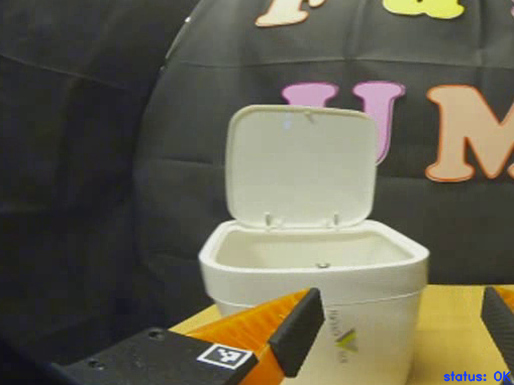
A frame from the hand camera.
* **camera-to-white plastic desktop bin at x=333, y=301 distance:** 26.0 centimeters.
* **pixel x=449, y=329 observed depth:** 45.1 centimeters.
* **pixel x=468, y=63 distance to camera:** 56.3 centimeters.
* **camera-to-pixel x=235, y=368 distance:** 8.1 centimeters.
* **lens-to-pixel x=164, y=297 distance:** 99.1 centimeters.
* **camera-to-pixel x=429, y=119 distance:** 62.8 centimeters.
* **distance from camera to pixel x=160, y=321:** 100.4 centimeters.
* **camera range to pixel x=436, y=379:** 33.0 centimeters.
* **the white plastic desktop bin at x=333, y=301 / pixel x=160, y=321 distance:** 94.9 centimeters.
